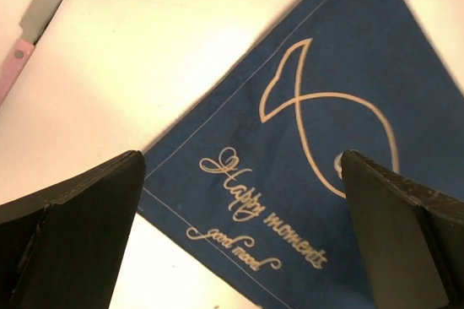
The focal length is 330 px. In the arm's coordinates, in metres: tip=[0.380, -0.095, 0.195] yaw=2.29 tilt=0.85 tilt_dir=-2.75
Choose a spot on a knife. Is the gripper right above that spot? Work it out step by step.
Knife: pixel (41, 16)
Spot straight below the gripper: (183, 121)
Offset right in the image ≈ -0.113 m
Offset up in the image ≈ 0.091 m
Image right, in the arm's axes = (cos(yaw), sin(yaw)) = (cos(2.29), sin(2.29)) = (-0.659, 0.752)
Image up, in the arm's axes = (-sin(yaw), cos(yaw)) = (-0.752, -0.659)
Move = offset right × image right + offset up × image up = -0.113 × (-0.659, 0.752) + 0.091 × (-0.752, -0.659) = (0.006, -0.145) m
New position = tip + move = (0.380, -0.095) + (0.006, -0.145) = (0.386, -0.240) m
Length of the move = √(0.006² + (-0.145)²) = 0.145 m
Lined up (within 0.02 m)? 0.145 ≥ 0.02, so no
